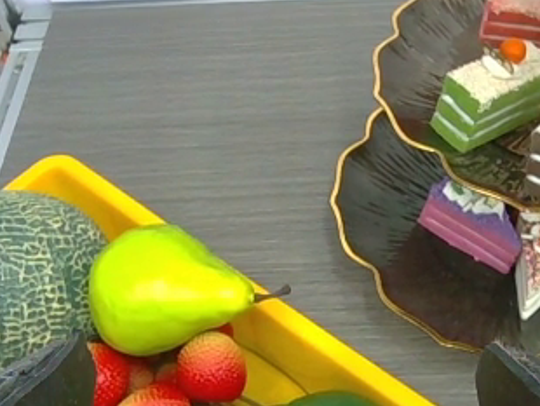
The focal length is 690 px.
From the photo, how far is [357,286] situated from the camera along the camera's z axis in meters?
0.46

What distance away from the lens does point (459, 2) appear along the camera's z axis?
0.41 meters

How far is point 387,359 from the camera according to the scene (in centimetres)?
42.1

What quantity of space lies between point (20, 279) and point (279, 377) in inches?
6.38

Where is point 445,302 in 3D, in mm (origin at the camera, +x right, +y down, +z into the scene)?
(111, 63, 424)

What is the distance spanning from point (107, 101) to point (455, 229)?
1.039 ft

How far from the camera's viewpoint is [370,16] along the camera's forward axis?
642 millimetres

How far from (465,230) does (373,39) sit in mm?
240

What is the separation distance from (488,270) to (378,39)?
26.1 centimetres

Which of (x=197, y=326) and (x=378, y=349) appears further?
(x=378, y=349)

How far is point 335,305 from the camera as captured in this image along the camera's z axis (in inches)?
17.68

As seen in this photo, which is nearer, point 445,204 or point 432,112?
point 432,112

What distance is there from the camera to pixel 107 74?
62.3 centimetres

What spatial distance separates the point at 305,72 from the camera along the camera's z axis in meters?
0.60

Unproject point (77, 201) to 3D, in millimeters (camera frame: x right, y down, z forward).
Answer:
(-129, 0, 468)

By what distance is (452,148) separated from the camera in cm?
34.7

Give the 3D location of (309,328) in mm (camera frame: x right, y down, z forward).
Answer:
(22, 69, 372)

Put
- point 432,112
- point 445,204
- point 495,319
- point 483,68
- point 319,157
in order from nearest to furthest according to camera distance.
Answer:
point 483,68
point 432,112
point 495,319
point 445,204
point 319,157

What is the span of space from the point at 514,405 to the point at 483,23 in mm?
322

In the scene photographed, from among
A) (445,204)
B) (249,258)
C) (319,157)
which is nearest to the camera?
(445,204)

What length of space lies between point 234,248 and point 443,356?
164 millimetres

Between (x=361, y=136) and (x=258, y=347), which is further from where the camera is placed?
(x=361, y=136)

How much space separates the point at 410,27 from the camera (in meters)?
0.40
